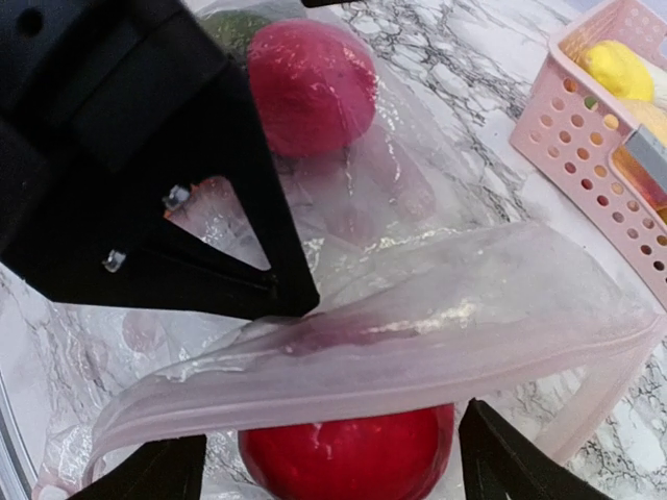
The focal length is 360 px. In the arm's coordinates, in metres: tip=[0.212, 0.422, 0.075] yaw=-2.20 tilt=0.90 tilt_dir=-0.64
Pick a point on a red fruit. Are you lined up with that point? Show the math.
Red fruit: at (348, 469)
Going straight down, the gripper lands at: (333, 426)
Gap right in the picture ≈ 0.003 m
Gap up in the picture ≈ -0.011 m
Picture right, in the arm's axes = (cos(yaw), sin(yaw)) = (cos(-2.20), sin(-2.20)) = (-0.589, -0.808)
Picture up, in the arm's axes = (-sin(yaw), cos(yaw)) = (0.808, -0.589)
Move = gap right · picture right + gap up · picture up = 0.003 · (-0.589, -0.808) + (-0.011) · (0.808, -0.589) = (-0.011, 0.004) m
New position = tip + move = (0.212, 0.422) + (-0.011, 0.004) = (0.201, 0.426) m
Length of the move = √((-0.011)² + 0.004²) = 0.012 m
Lined up (within 0.02 m)? 0.012 < 0.02, so yes
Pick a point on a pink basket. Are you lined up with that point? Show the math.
Pink basket: at (583, 156)
Going straight down, the gripper lands at: (333, 426)
Gap right in the picture ≈ 0.151 m
Gap up in the picture ≈ 0.126 m
Picture right, in the arm's axes = (cos(yaw), sin(yaw)) = (cos(-2.20), sin(-2.20)) = (-0.589, -0.808)
Picture up, in the arm's axes = (-sin(yaw), cos(yaw)) = (0.808, -0.589)
Move = gap right · picture right + gap up · picture up = 0.151 · (-0.589, -0.808) + 0.126 · (0.808, -0.589) = (0.013, -0.196) m
New position = tip + move = (0.212, 0.422) + (0.013, -0.196) = (0.225, 0.226) m
Length of the move = √(0.013² + (-0.196)²) = 0.196 m
Lined up (within 0.02 m)? 0.196 ≥ 0.02, so no
